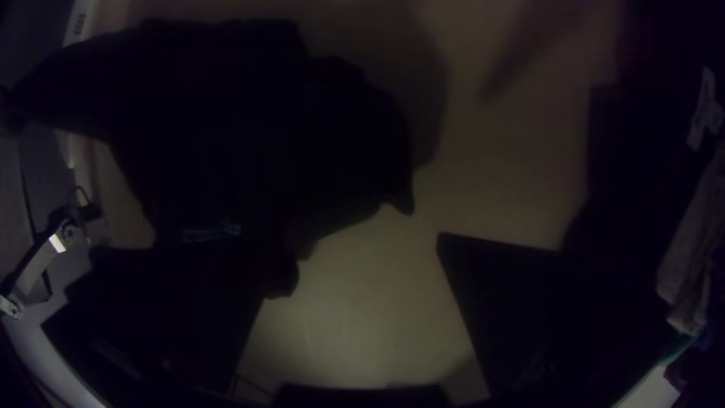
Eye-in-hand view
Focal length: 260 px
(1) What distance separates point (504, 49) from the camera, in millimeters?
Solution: Depth: 134 millimeters.
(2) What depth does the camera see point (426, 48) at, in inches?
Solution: Point (426, 48) sits about 5.8 inches away.
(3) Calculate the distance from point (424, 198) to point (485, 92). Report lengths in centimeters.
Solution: I'd say 8.0 centimeters.
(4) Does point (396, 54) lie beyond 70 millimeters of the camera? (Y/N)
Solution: Y
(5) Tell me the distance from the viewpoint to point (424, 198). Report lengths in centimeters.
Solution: 16.7 centimeters.
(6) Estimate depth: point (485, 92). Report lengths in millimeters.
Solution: Its depth is about 143 millimeters.
